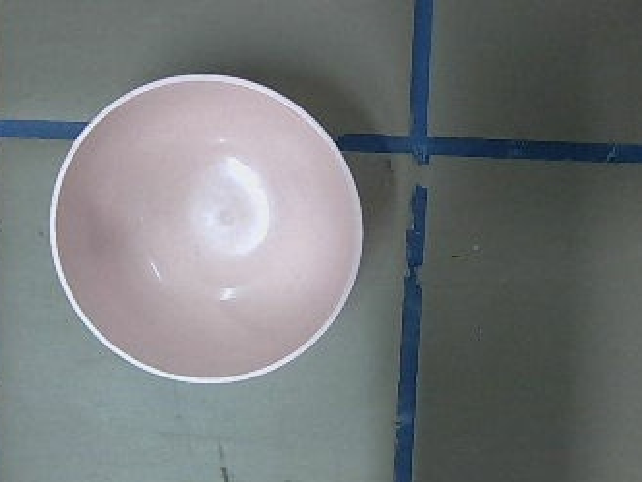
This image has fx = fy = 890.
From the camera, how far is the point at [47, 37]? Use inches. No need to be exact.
Approximately 19 inches.
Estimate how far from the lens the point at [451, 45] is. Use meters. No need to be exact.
0.48 meters, roughly.
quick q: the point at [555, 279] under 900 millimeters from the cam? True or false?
true
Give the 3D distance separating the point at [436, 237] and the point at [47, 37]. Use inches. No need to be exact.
~9 inches
